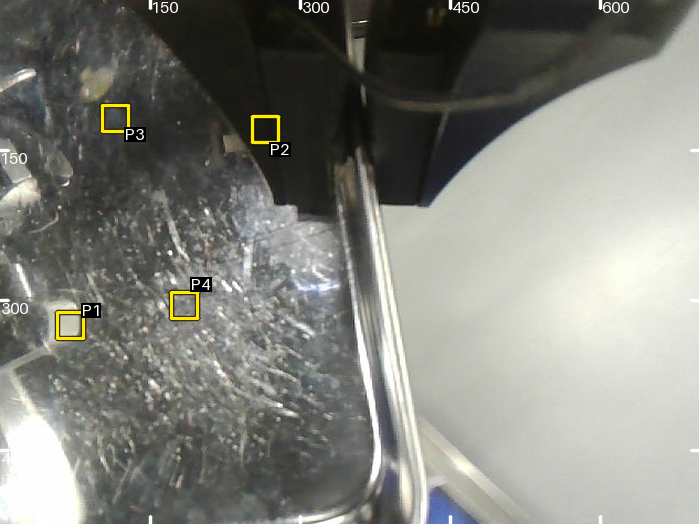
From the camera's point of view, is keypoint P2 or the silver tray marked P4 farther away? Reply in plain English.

It's the silver tray marked P4.

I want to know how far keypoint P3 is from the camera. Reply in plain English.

It's roughly 16.7 cm from the lens.

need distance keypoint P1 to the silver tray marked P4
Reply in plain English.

They're about 3.6 cm apart.

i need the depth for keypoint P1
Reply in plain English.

About 16.6 cm from the camera.

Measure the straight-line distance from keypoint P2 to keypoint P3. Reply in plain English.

About 9.6 cm apart.

